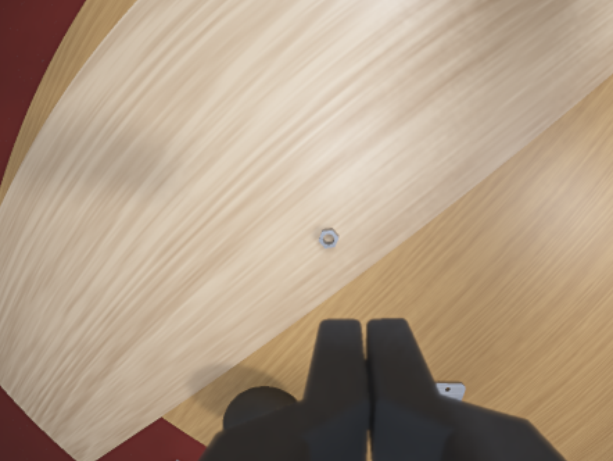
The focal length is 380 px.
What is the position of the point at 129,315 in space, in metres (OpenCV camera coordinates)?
(-0.124, 0.058, 0.238)

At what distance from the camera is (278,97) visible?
187 millimetres

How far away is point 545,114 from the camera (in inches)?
6.75

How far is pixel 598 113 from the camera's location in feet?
0.546

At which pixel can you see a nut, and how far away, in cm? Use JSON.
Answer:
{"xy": [327, 243], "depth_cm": 20.4}

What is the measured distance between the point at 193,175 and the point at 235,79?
57 mm

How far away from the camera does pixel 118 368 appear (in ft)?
0.838

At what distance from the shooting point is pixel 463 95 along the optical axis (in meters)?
0.175

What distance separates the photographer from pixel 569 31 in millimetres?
155

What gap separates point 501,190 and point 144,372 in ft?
0.892

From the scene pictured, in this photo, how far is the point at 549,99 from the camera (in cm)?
16.9

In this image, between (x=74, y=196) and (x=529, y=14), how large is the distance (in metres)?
0.296

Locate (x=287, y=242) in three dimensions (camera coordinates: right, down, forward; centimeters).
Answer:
(-1.0, 0.7, 21.0)

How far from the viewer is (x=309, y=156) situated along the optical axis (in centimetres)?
19.4
